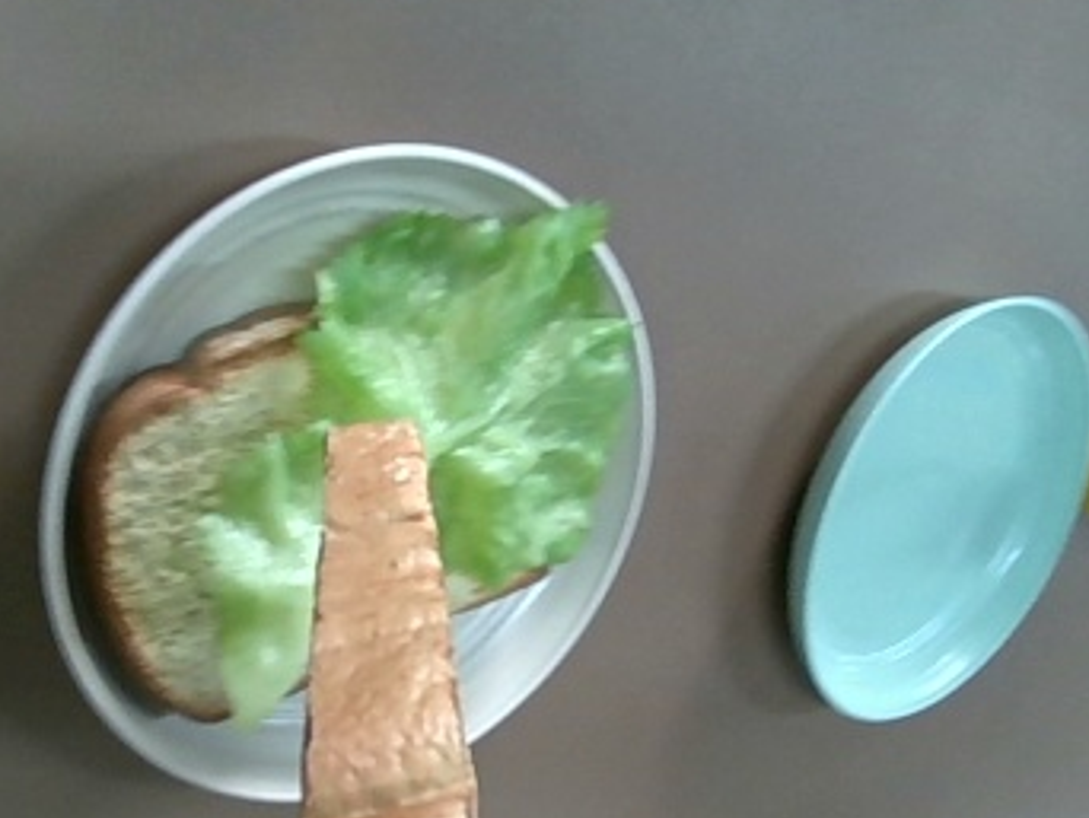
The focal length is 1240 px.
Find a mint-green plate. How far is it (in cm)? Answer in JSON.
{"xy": [947, 485], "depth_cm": 56.5}
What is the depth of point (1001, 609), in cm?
60.4
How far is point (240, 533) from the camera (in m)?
0.304
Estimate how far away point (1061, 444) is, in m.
0.575
